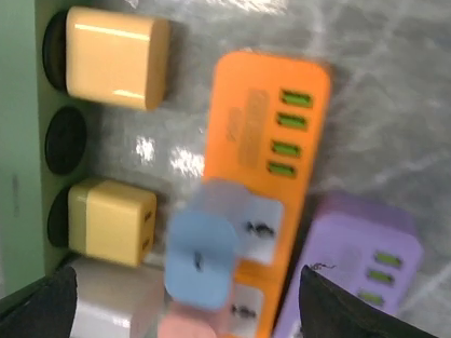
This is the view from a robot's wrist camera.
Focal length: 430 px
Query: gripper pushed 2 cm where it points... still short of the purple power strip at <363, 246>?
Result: yes
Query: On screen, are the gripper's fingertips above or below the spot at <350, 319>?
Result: In the photo, the gripper's fingertips are above the spot at <350, 319>.
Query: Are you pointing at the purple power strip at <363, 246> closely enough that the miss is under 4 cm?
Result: no
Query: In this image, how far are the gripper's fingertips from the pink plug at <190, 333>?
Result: The pink plug at <190, 333> is 48 mm away.
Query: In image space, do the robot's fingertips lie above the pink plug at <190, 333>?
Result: Yes.
